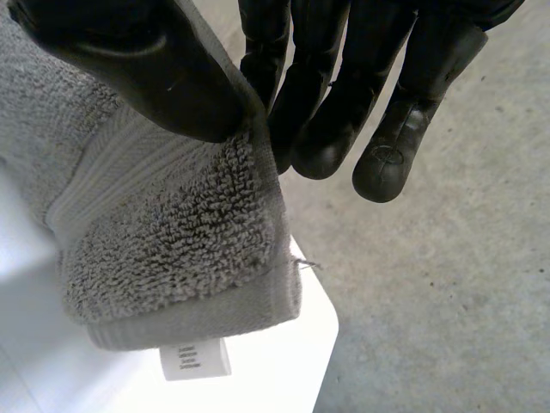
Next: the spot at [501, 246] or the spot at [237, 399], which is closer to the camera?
Of the spot at [501, 246] and the spot at [237, 399], the camera is closer to the spot at [237, 399].
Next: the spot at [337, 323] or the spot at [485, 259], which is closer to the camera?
Of the spot at [337, 323] and the spot at [485, 259], the camera is closer to the spot at [485, 259].
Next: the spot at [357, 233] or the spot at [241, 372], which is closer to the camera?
Of the spot at [357, 233] and the spot at [241, 372], the camera is closer to the spot at [241, 372].
